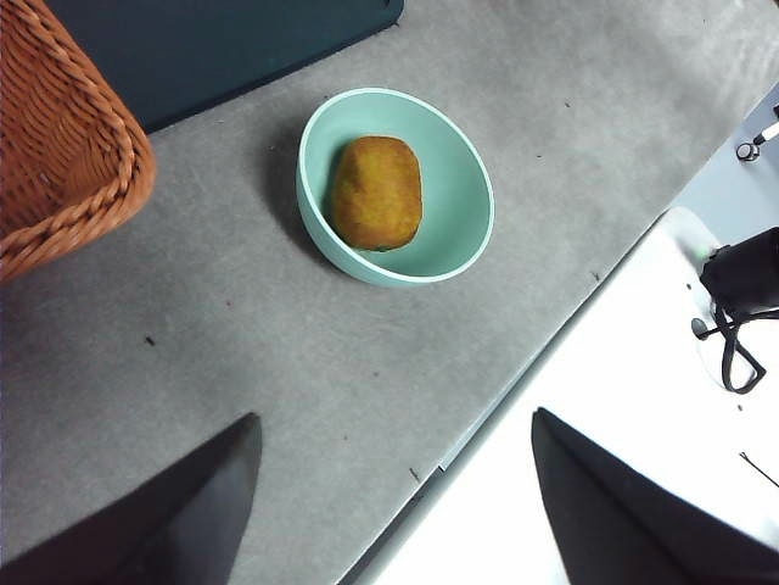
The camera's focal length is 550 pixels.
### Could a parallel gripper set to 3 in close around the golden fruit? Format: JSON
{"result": true}

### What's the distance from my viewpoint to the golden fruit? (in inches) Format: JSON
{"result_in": 12.3}

